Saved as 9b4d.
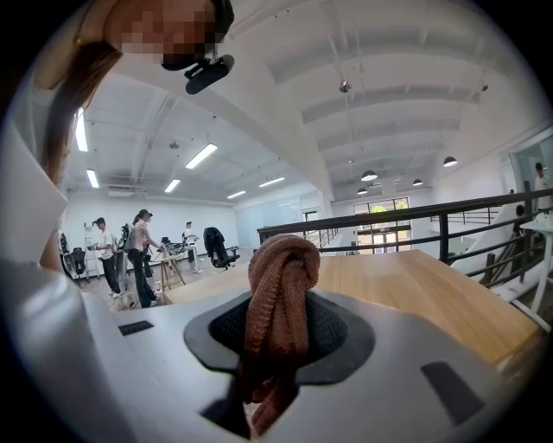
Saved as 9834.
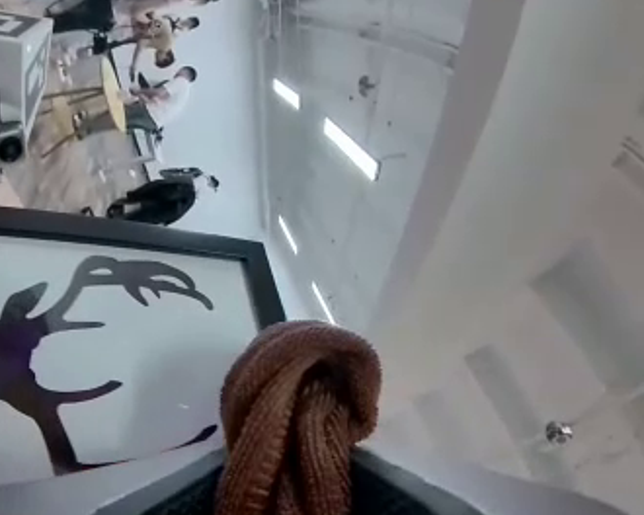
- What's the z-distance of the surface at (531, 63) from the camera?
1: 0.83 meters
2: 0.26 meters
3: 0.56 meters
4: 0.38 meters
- 1
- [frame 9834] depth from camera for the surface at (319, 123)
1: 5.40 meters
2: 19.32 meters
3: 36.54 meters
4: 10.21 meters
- 1
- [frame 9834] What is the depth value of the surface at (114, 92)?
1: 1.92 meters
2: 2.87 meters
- 1
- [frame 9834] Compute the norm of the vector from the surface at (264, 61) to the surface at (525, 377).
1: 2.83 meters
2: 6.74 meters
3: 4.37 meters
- 2
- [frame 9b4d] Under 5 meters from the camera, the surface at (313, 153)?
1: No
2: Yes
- 2
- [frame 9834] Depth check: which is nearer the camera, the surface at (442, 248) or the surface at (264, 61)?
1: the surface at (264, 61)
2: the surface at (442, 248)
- 2
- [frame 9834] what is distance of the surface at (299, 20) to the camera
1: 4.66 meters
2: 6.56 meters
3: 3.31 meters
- 1
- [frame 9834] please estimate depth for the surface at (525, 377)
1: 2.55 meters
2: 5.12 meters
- 1
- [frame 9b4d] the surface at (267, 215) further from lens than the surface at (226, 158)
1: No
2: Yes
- 2
